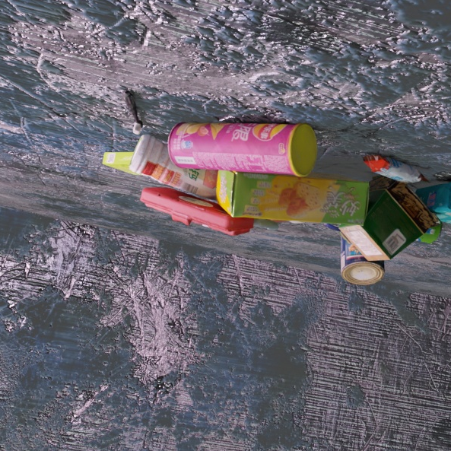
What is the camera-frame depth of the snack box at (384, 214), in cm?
112.7
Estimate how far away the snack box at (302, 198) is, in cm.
109.5
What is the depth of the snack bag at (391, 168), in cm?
103.1
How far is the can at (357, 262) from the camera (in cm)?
121.8
